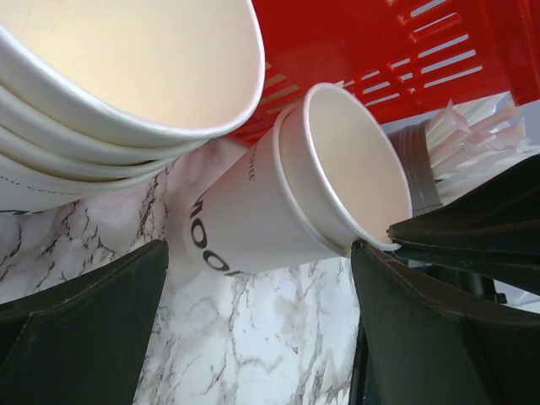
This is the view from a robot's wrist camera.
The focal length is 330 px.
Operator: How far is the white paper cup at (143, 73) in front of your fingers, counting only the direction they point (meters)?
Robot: Roughly 0.040 meters ahead of the tips.
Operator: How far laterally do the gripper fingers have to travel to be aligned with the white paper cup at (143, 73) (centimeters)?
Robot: Just about 4.3 centimeters to the left.
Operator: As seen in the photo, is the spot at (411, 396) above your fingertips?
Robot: No.
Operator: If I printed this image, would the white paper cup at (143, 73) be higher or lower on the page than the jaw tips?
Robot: In the image, the white paper cup at (143, 73) appears higher than the jaw tips.
